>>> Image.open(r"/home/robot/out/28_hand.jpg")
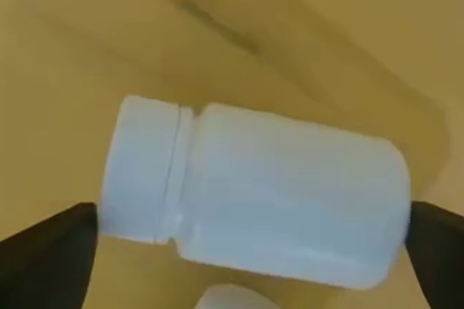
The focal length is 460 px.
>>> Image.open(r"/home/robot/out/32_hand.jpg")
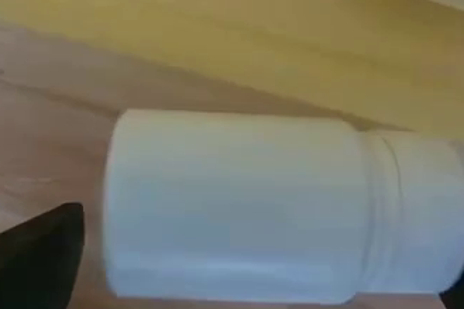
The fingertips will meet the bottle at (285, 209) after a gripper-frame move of 3 millimeters right, 15 millimeters up and 22 millimeters back.
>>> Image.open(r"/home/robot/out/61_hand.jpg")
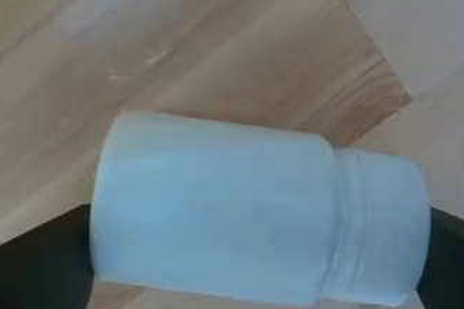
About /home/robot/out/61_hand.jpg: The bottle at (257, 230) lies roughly 16 millimeters from the fingertips.
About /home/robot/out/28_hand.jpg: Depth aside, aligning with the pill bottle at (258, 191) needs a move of 0 millimeters right and 10 millimeters up.
